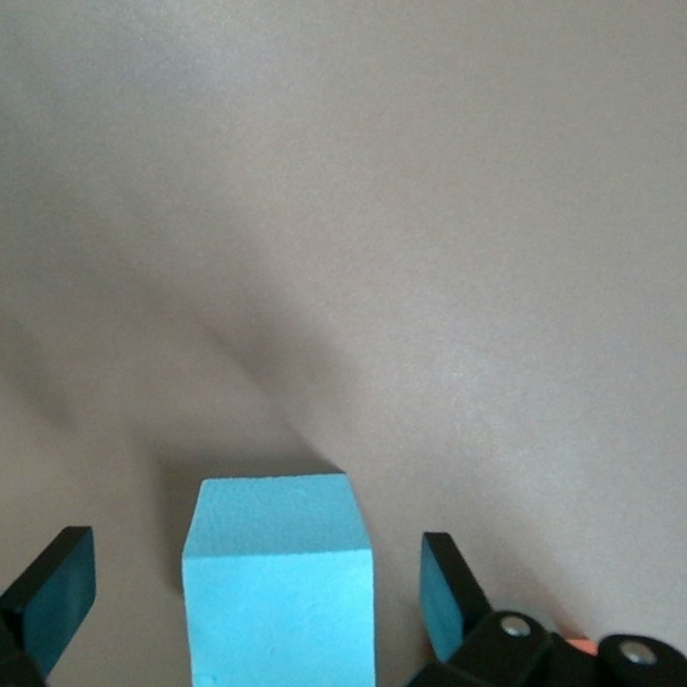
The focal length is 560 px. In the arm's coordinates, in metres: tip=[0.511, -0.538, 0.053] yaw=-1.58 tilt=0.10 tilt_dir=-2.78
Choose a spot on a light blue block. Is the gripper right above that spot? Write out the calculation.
Light blue block: at (278, 550)
Where the gripper would land: (258, 559)
Gap right in the image ~ 0.005 m
Gap up in the image ~ 0.003 m
Image right, in the arm's axes = (cos(yaw), sin(yaw)) = (cos(-1.58), sin(-1.58)) = (-0.009, -1.000)
Image up, in the arm's axes = (-sin(yaw), cos(yaw)) = (1.000, -0.009)
Move = gap right * image right + gap up * image up = 0.005 * (-0.009, -1.000) + 0.003 * (1.000, -0.009) = (0.003, -0.005) m
New position = tip + move = (0.511, -0.538) + (0.003, -0.005) = (0.514, -0.543) m
Distance to move = sqrt(0.003**2 + (-0.005)**2) = 0.006 m
Lined up (within 0.02 m)? 0.006 < 0.02, so yes
